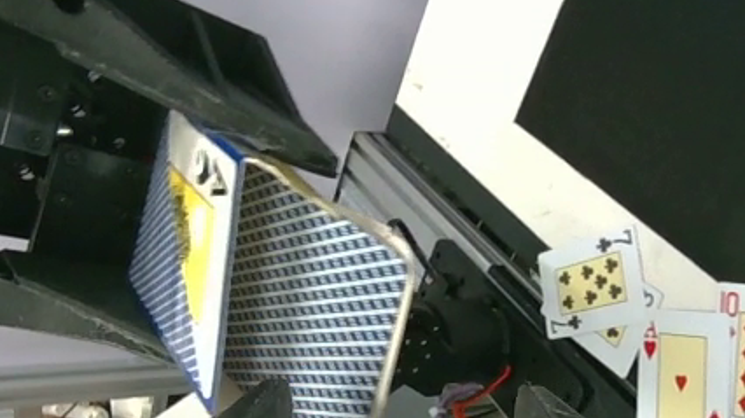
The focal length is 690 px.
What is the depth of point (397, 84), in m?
0.705
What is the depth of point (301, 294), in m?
0.177
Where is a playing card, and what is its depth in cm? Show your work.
Position in the image: (591, 282)
Edges: (582, 241), (602, 330)
Span in pixels = √((602 - 582)² + (330 - 241)²) = 91 px
Actual span ≈ 6.2 cm
Distance = focal length · actual span / span in pixels = 690 · 6.2 / 91 = 47.0 cm
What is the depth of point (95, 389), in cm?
71.6
